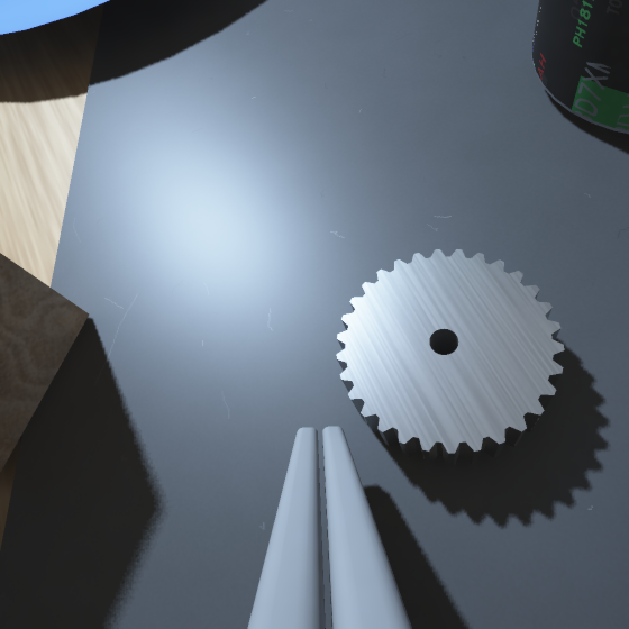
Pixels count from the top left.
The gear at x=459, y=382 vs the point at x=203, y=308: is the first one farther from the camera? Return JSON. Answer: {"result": false}
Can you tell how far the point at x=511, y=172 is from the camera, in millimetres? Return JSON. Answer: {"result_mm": 142}
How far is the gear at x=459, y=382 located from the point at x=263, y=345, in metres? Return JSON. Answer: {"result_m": 0.055}
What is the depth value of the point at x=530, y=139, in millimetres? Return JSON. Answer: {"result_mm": 145}
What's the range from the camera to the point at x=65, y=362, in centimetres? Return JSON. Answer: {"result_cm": 15.0}
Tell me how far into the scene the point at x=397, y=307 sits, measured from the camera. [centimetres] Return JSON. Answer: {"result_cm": 11.6}
